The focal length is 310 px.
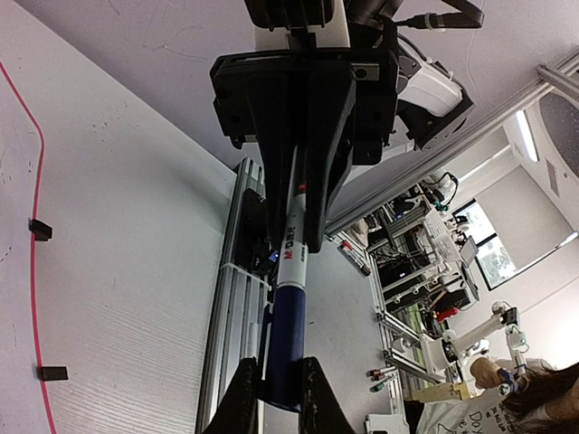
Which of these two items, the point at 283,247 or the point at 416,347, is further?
the point at 416,347

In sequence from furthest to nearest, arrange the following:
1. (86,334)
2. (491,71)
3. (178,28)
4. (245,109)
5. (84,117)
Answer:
1. (491,71)
2. (178,28)
3. (84,117)
4. (86,334)
5. (245,109)

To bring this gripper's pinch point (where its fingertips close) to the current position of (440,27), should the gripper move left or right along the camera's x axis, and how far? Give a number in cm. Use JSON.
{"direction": "right", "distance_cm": 11.9}

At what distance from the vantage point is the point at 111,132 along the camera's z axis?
0.46 m

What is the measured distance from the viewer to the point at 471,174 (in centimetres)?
485.7

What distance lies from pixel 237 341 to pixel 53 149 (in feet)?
1.27

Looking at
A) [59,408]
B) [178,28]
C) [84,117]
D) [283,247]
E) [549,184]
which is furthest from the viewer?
[549,184]

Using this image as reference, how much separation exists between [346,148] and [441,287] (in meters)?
4.26

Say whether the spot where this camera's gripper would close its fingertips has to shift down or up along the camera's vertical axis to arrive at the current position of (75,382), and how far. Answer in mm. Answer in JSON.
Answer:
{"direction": "down", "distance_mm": 123}

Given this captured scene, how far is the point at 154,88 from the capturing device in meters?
0.58

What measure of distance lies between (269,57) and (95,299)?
32.1 centimetres

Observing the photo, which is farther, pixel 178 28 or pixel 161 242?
pixel 178 28

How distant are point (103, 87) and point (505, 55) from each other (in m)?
0.86

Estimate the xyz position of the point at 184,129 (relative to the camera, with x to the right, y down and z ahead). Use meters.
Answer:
(-0.216, -0.182, 0.645)

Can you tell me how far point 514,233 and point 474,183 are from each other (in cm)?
120.6

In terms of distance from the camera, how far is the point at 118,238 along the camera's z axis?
0.38 metres

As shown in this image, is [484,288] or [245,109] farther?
[484,288]

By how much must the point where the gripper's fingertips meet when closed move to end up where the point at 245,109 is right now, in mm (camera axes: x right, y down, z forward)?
(-20, -106, 65)

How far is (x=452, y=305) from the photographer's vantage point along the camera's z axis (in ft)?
11.86

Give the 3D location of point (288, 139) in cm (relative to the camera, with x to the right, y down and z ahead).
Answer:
(0.3, -3.0, 12.6)

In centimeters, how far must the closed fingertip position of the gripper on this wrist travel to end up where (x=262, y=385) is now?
1.8

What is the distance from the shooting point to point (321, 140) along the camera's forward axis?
0.12 m

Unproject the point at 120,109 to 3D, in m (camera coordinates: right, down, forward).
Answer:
(-0.301, -0.191, 0.503)

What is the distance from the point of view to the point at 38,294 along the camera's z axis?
9.90 inches

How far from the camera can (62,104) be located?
1.299ft

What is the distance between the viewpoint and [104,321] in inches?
11.76

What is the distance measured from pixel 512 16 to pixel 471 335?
914 mm
